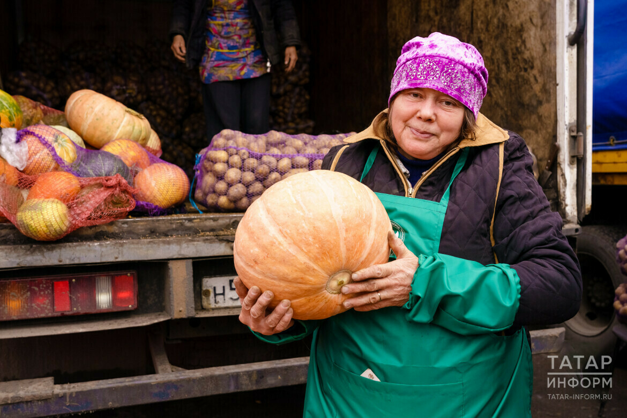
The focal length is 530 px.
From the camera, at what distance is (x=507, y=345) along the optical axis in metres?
1.61

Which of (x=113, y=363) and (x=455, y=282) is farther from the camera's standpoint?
(x=113, y=363)

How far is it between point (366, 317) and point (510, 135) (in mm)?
744

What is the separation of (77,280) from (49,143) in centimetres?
101

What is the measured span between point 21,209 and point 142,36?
5.36 meters

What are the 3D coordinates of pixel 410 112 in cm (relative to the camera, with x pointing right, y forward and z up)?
(30, 164, 30)

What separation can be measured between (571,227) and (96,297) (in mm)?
2474

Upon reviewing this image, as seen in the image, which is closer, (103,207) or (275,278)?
(275,278)

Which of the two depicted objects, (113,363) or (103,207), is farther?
(113,363)

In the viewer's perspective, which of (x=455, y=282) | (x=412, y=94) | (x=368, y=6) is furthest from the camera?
(x=368, y=6)

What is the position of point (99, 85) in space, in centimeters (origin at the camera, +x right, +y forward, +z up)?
(-246, 612, 142)

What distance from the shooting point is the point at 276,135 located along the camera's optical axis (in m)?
3.55

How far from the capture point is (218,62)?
4.20 metres

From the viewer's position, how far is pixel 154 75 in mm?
6465

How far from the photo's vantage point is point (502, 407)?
1596 mm

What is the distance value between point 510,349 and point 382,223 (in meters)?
0.58

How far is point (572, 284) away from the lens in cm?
147

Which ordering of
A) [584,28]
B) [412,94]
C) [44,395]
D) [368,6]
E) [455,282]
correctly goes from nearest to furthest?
[455,282], [412,94], [44,395], [584,28], [368,6]

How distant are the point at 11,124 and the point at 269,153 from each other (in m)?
1.67

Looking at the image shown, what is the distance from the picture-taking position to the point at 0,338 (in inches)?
90.5

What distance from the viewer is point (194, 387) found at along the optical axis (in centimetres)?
239

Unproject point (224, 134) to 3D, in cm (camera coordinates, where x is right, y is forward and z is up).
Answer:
(-56, 338, 48)

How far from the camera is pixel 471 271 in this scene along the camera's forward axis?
140cm
